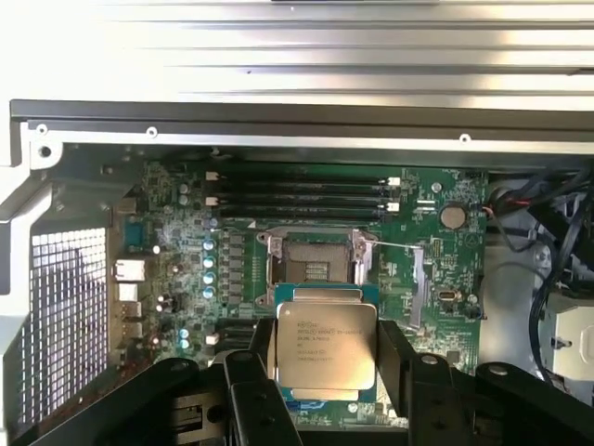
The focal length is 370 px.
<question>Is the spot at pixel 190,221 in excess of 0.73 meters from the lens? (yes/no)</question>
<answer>No.</answer>
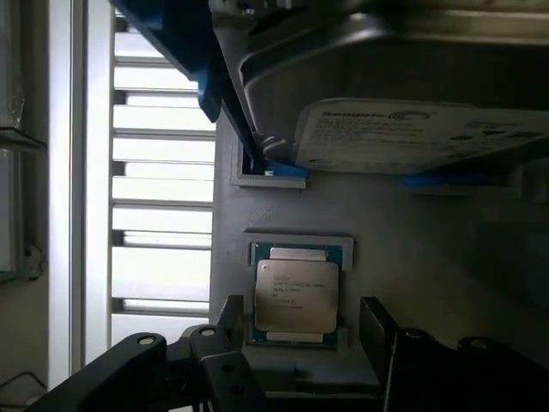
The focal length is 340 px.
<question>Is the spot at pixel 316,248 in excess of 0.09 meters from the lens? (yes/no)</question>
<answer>Yes.</answer>
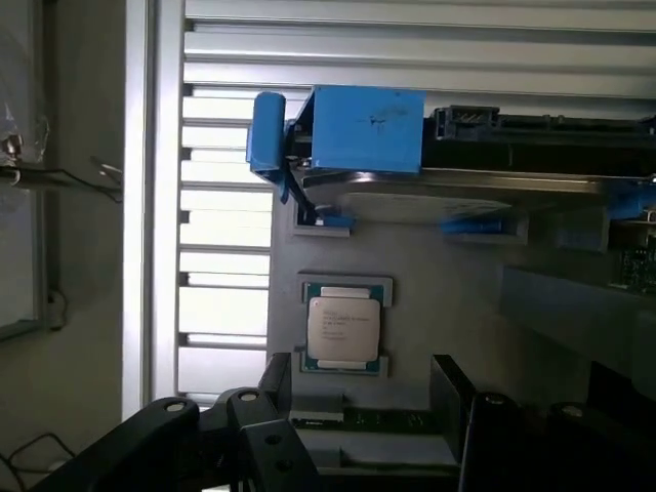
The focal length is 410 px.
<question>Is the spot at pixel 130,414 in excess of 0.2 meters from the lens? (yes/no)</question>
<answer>Yes.</answer>
